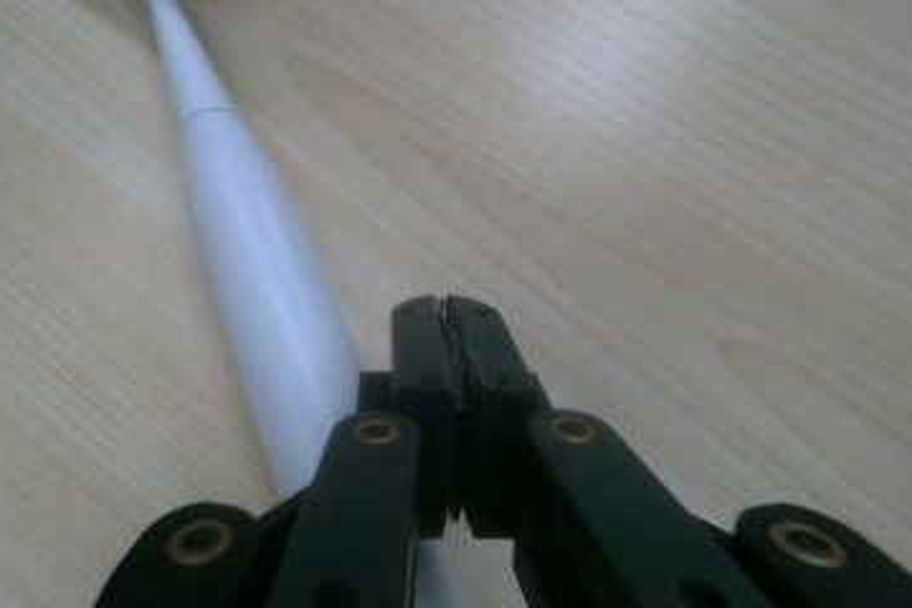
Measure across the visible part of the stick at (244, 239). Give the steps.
Physical span ≈ 2.5 cm
Opposite edges: (202, 253), (299, 223)
Apparent span = √((299 − 202)² + (253 − 223)²) = 102 px
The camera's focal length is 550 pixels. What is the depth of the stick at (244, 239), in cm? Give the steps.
Distance = focal length × physical span ÷ apparent span = 550 × 2.5 ÷ 102 = 13.5 cm
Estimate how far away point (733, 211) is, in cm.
16.2
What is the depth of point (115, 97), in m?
0.16
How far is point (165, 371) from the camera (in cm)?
12.9
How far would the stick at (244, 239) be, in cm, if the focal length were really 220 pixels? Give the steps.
Distance = focal length × physical span ÷ apparent span = 220 × 2.5 ÷ 102 = 5.4 cm
